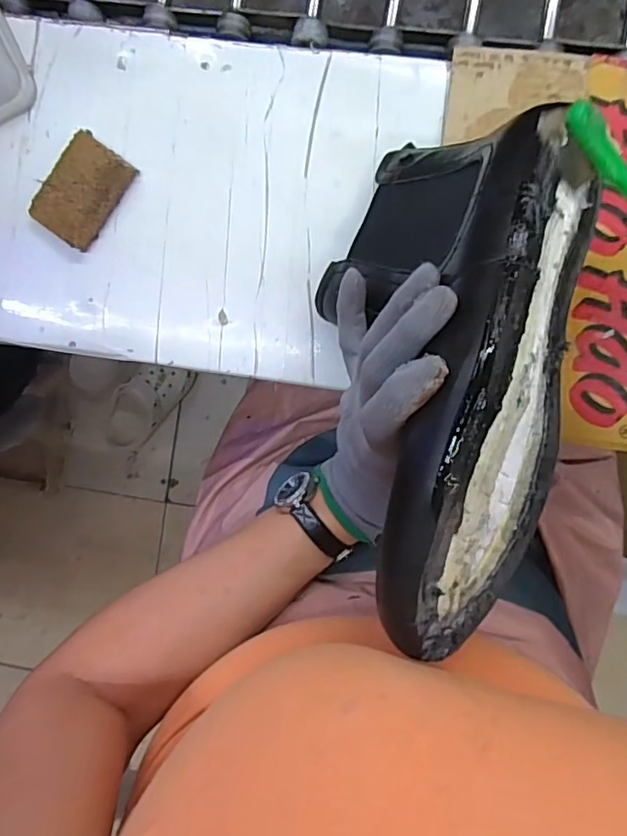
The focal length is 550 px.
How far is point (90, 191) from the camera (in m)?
0.381
